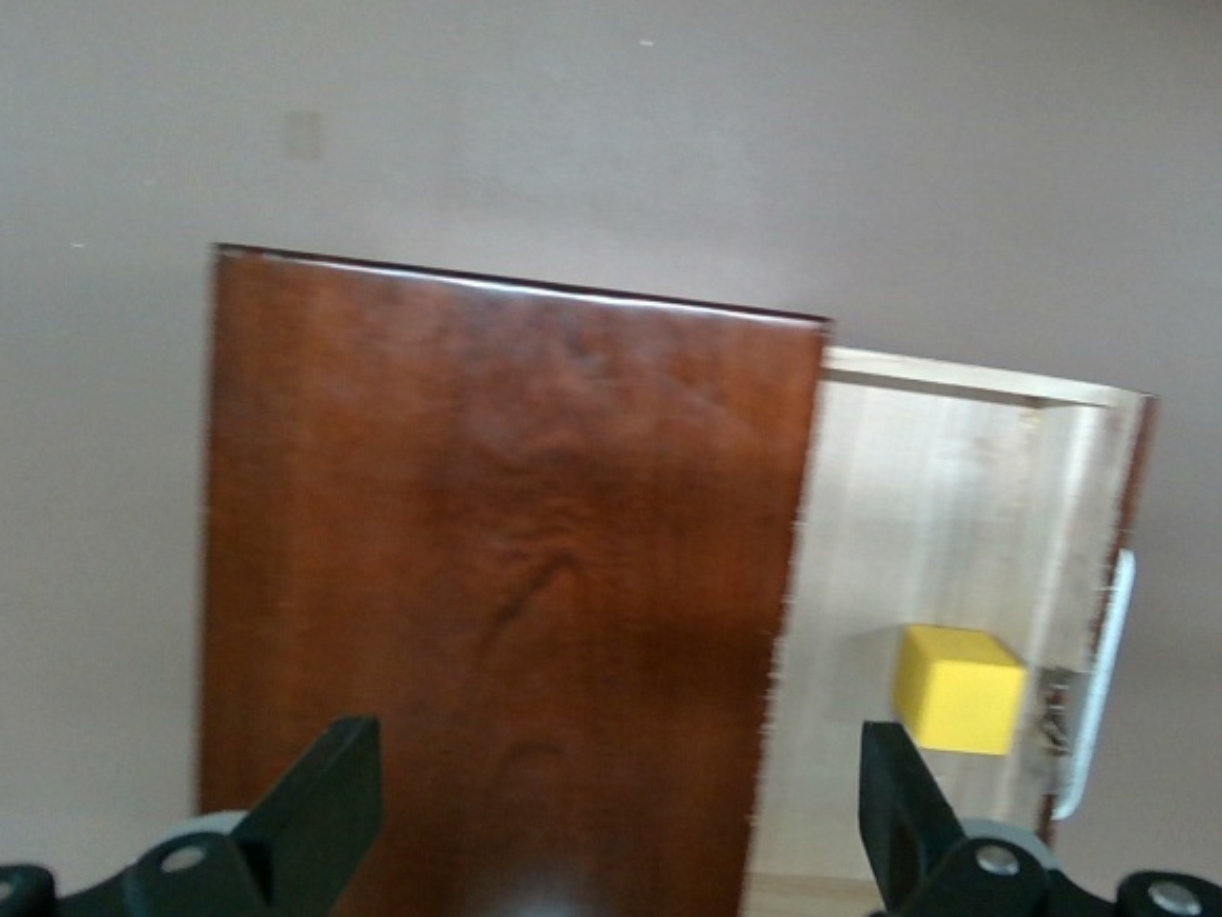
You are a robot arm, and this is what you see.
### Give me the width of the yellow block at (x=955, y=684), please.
About 6.6 centimetres across.

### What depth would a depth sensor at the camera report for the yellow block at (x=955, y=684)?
Somewhere near 41.6 centimetres.

